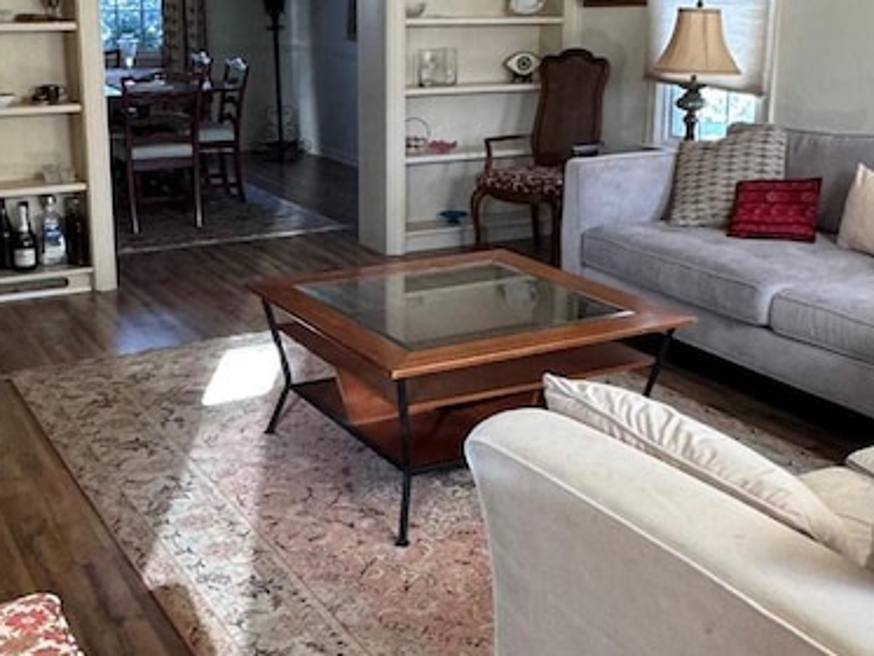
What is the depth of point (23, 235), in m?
5.219
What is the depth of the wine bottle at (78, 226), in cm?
546.5
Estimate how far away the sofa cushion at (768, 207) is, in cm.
429.7
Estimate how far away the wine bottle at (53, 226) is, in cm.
530.1
